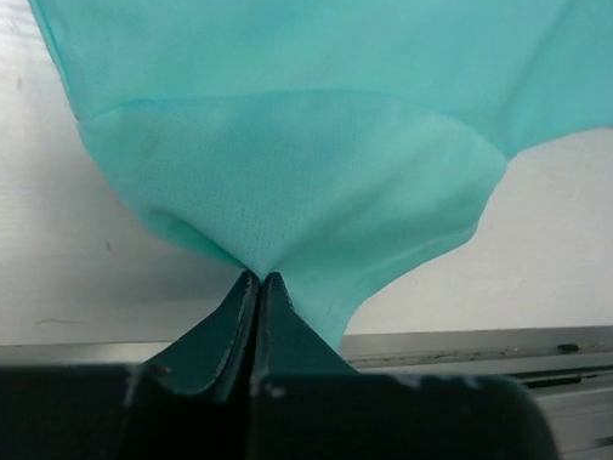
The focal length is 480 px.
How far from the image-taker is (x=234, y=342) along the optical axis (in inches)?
3.46

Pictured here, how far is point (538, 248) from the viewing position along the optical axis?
273 mm

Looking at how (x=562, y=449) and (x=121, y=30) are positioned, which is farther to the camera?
(x=562, y=449)

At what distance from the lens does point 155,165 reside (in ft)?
0.577

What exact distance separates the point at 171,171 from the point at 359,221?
8.2 centimetres

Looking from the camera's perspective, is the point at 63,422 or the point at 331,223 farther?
the point at 331,223

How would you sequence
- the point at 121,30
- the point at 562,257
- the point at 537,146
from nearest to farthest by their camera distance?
the point at 121,30 → the point at 537,146 → the point at 562,257

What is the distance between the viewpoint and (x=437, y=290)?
0.253 meters

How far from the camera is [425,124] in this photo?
0.213 m

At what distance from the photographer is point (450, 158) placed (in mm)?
221

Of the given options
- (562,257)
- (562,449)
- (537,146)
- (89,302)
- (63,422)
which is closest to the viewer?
(63,422)

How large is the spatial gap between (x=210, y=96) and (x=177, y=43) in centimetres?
2.2

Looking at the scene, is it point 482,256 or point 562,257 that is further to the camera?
point 562,257

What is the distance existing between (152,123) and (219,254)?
0.059 meters

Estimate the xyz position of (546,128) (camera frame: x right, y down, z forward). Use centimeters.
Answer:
(12.1, -5.2, 24.6)

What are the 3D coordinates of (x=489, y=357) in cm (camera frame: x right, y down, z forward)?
(10.7, 7.5, 28.5)

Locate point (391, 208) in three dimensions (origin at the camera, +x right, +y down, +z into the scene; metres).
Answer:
(0.037, -0.010, 0.213)

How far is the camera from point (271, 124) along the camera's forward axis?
18.8 cm

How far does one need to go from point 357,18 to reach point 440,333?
0.166 m

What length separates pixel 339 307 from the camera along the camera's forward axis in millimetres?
223

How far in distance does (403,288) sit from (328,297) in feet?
0.156

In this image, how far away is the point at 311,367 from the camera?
77 mm

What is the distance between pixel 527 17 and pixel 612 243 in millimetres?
154
